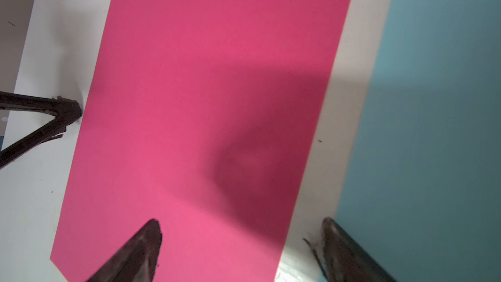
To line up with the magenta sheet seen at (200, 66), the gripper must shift left.
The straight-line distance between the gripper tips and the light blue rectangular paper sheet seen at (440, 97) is 10.1 cm.
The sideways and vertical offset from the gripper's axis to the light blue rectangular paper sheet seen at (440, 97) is 8.2 cm right and 5.8 cm up.
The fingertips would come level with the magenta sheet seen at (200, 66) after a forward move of 7.7 cm.
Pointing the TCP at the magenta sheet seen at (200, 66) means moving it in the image up.
